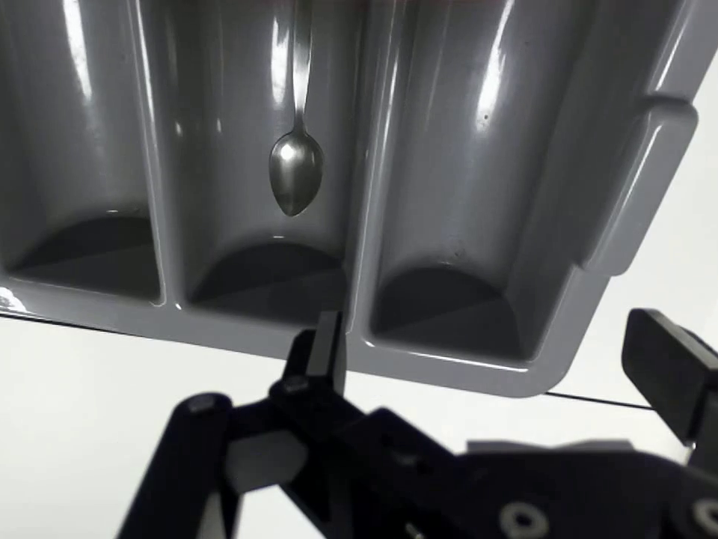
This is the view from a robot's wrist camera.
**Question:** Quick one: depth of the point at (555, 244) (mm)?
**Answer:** It's roughly 320 mm from the lens.

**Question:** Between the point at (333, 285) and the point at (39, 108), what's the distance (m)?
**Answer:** Approximately 0.226 m.

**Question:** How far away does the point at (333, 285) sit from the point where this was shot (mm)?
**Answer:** About 385 mm.

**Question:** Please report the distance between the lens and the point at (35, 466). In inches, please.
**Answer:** Close to 26.0 in.

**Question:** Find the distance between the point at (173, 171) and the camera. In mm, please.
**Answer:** It's about 329 mm away.

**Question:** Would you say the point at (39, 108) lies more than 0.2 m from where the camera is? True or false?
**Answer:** True.

